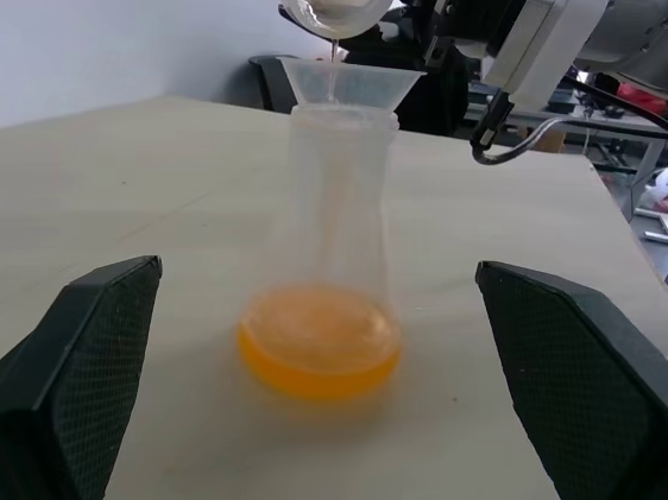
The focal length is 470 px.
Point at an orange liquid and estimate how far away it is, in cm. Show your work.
Location: (309, 359)
Endpoints: (238, 342), (399, 342)
Apparent size = 399 − 238 = 161 px
Actual size ≈ 9.2 cm
Depth = focal length × actual size / apparent size = 470 × 9.2 / 161 = 26.9 cm
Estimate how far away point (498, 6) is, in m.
0.201
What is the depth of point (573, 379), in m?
0.069
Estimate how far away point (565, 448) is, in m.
0.071
